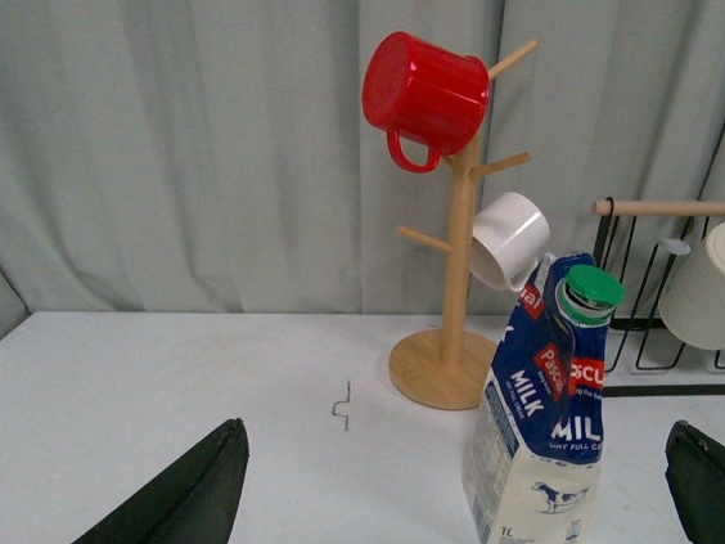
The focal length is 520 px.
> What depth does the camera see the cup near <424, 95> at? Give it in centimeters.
35 cm
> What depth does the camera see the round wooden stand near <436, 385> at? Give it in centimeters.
51 cm
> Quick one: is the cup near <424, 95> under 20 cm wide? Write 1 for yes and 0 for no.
1
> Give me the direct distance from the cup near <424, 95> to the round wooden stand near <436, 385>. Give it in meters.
0.27 m
